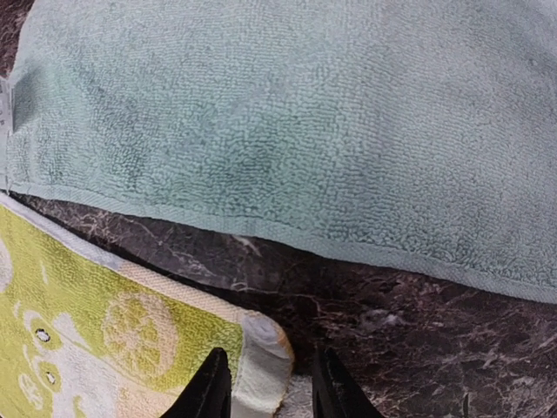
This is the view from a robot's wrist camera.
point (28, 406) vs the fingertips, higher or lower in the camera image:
lower
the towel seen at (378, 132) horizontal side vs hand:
right
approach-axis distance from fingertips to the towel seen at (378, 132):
3.1 cm
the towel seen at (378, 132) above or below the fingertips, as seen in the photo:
above
